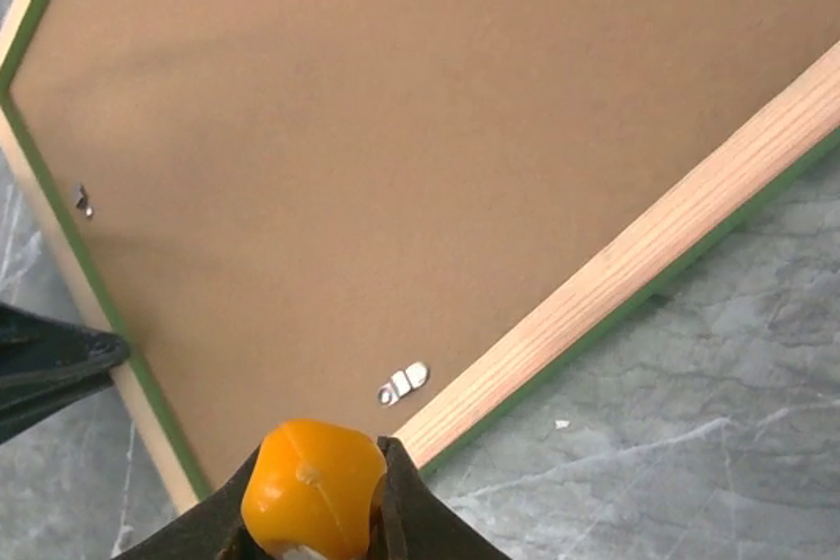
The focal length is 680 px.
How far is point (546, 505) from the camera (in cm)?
21.9
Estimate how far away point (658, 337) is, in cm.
19.7
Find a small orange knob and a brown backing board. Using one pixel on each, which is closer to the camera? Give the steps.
Small orange knob: pixel (318, 474), depth ≈ 9.8 cm
Brown backing board: pixel (370, 159), depth ≈ 24.4 cm
Compare the depths: 9.8 < 24.4
Closer to the camera: small orange knob
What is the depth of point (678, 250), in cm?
18.6
